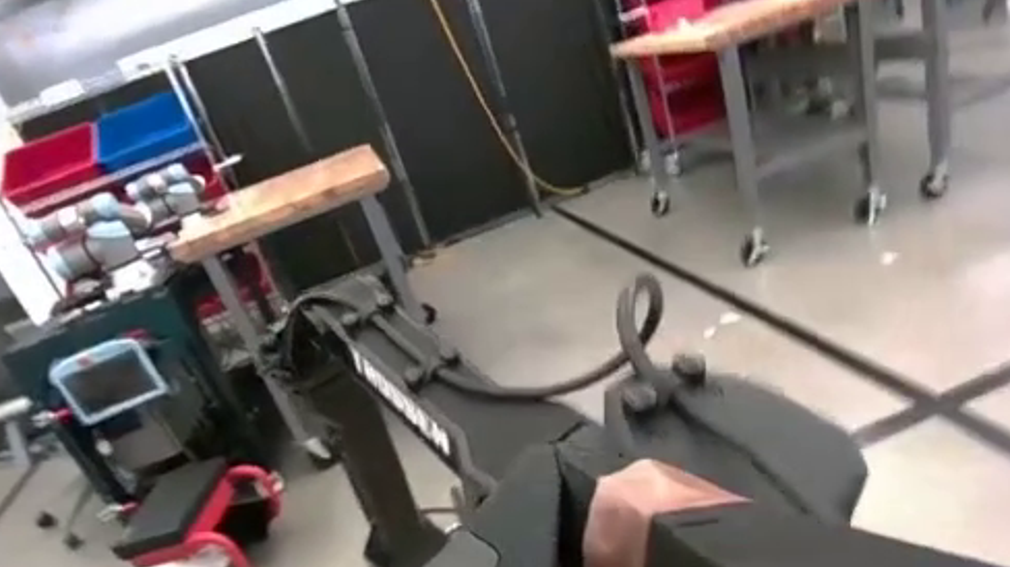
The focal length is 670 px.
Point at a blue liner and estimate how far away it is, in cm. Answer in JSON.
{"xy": [143, 131], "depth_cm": 389.1}
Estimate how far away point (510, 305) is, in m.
3.602
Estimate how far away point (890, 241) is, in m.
2.824
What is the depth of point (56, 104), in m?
4.117
